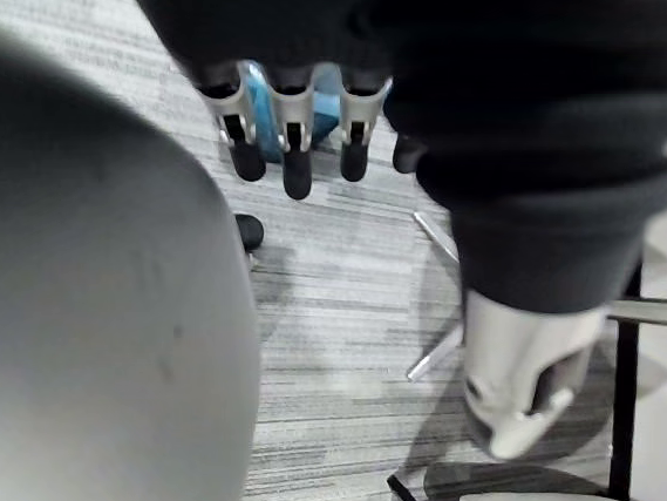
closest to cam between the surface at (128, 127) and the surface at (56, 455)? The surface at (56, 455)
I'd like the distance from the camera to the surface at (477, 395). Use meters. 0.075 metres
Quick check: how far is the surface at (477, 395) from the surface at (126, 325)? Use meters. 0.087 metres
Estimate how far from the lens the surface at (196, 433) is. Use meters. 0.111 metres
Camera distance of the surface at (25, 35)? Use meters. 0.467 metres
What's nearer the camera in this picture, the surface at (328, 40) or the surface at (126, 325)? The surface at (328, 40)
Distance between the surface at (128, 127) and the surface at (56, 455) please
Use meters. 0.089 metres
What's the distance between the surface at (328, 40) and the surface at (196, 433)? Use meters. 0.114 metres
